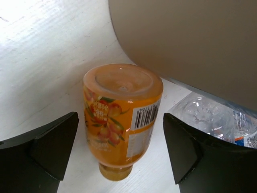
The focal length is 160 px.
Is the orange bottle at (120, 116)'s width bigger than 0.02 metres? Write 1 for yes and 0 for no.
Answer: 1
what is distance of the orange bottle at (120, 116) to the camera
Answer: about 0.103 metres
